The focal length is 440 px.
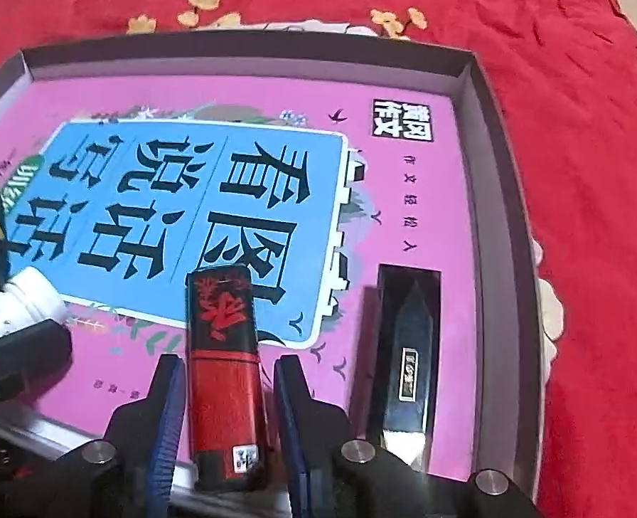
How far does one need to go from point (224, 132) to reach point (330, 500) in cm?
18.6

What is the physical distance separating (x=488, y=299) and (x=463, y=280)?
0.014 metres

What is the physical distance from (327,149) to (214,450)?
146 millimetres

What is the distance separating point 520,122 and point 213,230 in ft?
0.615

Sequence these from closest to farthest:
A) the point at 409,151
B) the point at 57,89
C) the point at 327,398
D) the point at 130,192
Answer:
the point at 327,398, the point at 130,192, the point at 409,151, the point at 57,89

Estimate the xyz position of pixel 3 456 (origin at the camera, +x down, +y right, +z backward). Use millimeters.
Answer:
(60, -90, -95)

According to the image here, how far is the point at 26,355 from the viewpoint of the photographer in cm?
11.4

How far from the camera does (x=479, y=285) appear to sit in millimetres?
167

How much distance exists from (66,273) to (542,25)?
38.6 centimetres

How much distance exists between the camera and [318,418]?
0.317ft

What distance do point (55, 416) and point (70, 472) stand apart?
0.082 m

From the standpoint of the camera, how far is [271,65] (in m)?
0.240

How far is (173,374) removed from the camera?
0.348 ft

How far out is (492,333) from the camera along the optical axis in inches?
5.88

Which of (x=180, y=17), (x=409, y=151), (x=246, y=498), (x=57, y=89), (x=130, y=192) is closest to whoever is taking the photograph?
(x=246, y=498)

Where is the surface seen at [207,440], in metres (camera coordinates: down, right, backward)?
(0.055, -0.031, -0.121)

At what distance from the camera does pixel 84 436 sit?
0.413 ft

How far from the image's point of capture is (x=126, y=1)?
0.291 meters

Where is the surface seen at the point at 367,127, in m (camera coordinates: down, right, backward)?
(-0.067, 0.027, -0.220)

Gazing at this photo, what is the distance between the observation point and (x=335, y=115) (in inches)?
8.87

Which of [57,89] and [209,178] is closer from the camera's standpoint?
[209,178]

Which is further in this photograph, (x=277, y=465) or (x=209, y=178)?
(x=209, y=178)

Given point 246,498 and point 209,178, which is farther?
point 209,178
